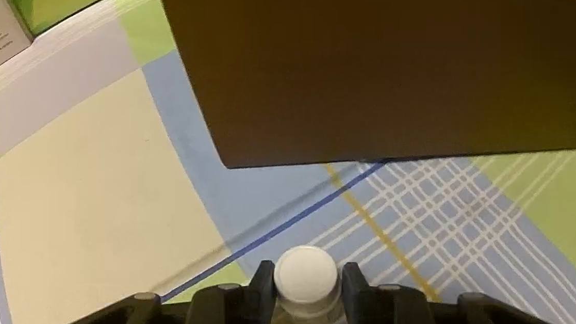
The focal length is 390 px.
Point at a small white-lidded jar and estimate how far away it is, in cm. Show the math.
Location: (306, 276)
Endpoints: (280, 295), (339, 279)
Apparent span = sqrt((339 - 280)^2 + (295 - 279)^2) = 61 px
Real span ≈ 2.2 cm
Distance from the camera = focal length * real span / apparent span = 390 * 2.2 / 61 = 14.1 cm
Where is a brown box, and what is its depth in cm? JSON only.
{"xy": [389, 64], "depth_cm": 15.3}
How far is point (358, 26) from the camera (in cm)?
13.5
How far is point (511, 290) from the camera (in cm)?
17.4
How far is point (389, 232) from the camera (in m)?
0.197
